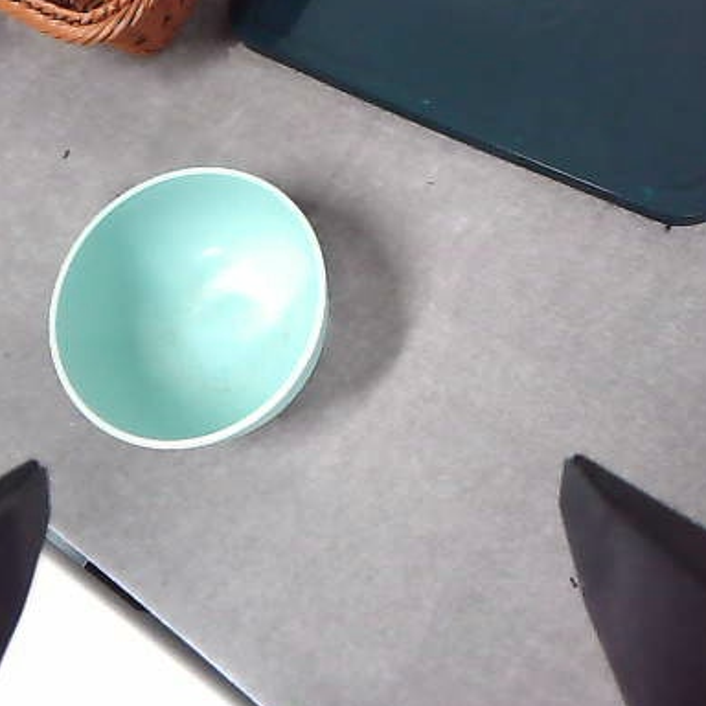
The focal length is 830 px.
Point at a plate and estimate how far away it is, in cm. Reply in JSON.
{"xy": [557, 22], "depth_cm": 39.4}
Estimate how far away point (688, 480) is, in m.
0.317
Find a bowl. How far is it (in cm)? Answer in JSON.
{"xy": [190, 309], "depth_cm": 39.6}
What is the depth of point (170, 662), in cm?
34.5
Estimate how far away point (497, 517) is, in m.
0.331
